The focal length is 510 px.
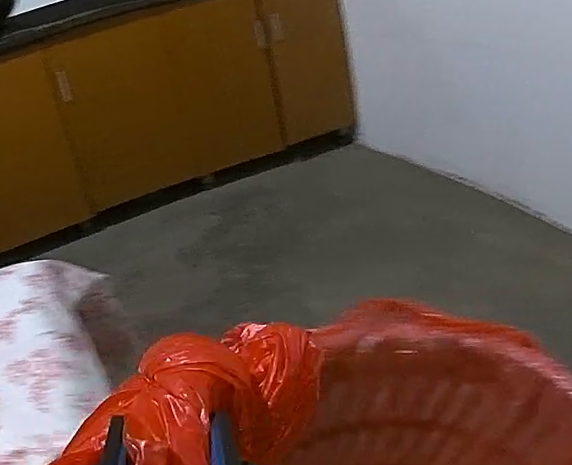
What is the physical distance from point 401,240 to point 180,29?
3.333 ft

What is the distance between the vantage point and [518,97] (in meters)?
1.401

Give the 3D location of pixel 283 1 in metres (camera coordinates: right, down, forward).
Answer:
(0.031, -0.884, 1.804)

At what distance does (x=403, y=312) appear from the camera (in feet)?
1.106

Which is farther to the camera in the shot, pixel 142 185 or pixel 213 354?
pixel 142 185

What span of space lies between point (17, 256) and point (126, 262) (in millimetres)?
478

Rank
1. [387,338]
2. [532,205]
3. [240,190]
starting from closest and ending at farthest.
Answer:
1. [387,338]
2. [532,205]
3. [240,190]

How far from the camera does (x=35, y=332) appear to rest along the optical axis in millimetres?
379

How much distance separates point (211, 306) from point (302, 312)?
24.0 cm

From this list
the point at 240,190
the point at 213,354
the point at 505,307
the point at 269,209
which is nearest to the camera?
the point at 213,354

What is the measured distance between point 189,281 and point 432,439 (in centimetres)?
110.4

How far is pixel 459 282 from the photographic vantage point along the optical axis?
124.0 cm

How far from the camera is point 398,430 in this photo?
1.161 ft

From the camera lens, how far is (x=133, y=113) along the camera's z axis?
5.466 feet

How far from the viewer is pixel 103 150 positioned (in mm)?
1655

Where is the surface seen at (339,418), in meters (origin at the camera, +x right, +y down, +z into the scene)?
(0.042, 0.131, 0.346)

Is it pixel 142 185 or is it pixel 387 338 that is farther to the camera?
pixel 142 185

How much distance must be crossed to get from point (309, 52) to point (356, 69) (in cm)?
22.3

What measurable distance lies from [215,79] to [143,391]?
177.8 cm

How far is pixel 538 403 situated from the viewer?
0.943 ft

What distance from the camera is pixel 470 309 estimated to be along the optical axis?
113.6cm

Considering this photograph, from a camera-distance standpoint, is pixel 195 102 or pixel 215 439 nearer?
pixel 215 439

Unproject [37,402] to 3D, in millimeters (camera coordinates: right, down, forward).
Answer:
(-169, 116, 303)
